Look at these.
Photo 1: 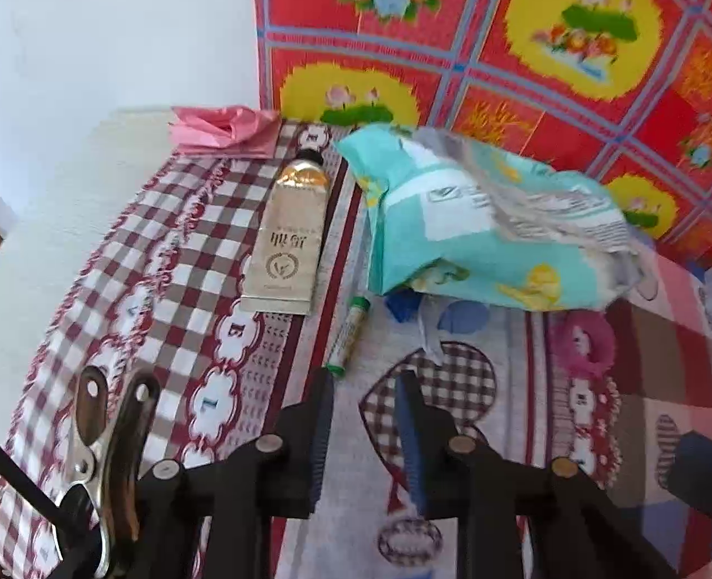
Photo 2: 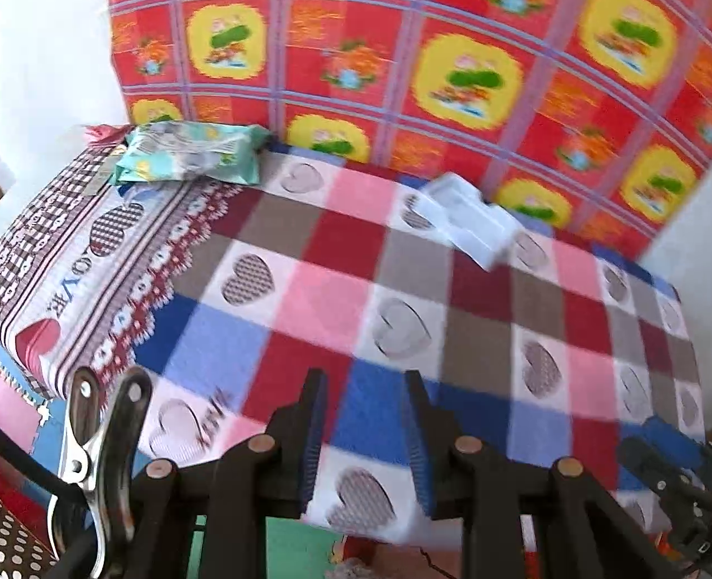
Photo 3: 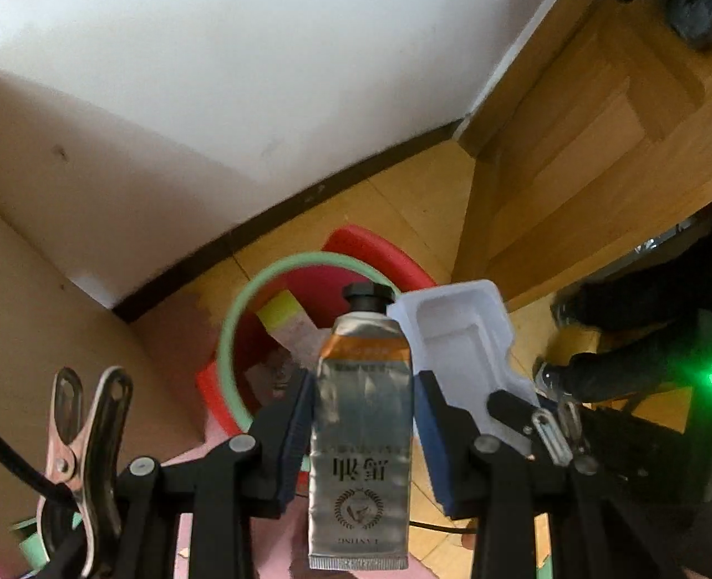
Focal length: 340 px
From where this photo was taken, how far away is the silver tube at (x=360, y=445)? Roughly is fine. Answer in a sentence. The z-distance from the camera to the silver tube at (x=360, y=445) is 10 cm.
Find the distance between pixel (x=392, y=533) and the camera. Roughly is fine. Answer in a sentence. In this image, the depth of pixel (x=392, y=533) is roughly 9 cm.
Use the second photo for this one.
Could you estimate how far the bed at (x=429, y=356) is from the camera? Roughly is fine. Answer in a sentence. The z-distance from the camera to the bed at (x=429, y=356) is 28 cm.
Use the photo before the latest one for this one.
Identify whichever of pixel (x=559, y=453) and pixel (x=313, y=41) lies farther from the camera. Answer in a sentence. Between pixel (x=559, y=453) and pixel (x=313, y=41), the one lying at greater depth is pixel (x=313, y=41).
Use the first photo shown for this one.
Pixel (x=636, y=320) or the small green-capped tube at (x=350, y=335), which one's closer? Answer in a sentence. For the small green-capped tube at (x=350, y=335) versus pixel (x=636, y=320), closer to the camera is the small green-capped tube at (x=350, y=335).
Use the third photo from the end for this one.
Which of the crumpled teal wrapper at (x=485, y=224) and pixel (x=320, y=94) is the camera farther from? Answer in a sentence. Between the crumpled teal wrapper at (x=485, y=224) and pixel (x=320, y=94), the greater distance from the camera belongs to pixel (x=320, y=94).
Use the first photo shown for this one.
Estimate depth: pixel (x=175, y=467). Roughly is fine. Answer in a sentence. The depth of pixel (x=175, y=467) is 7 cm.
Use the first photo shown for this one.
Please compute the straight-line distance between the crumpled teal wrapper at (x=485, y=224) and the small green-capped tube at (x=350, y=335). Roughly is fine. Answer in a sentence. Between the crumpled teal wrapper at (x=485, y=224) and the small green-capped tube at (x=350, y=335), the distance is 8 cm.
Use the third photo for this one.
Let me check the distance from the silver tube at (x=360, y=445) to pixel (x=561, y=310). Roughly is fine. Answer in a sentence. The straight-line distance between the silver tube at (x=360, y=445) and pixel (x=561, y=310) is 111 cm.
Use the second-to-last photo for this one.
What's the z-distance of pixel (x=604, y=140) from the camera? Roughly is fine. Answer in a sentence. In camera coordinates, pixel (x=604, y=140) has a depth of 29 cm.
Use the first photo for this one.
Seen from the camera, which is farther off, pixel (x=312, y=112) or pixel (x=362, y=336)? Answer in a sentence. Between pixel (x=312, y=112) and pixel (x=362, y=336), the object deeper in the scene is pixel (x=312, y=112).
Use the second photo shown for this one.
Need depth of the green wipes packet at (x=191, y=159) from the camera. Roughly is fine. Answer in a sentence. The green wipes packet at (x=191, y=159) lies at roughly 31 cm from the camera.
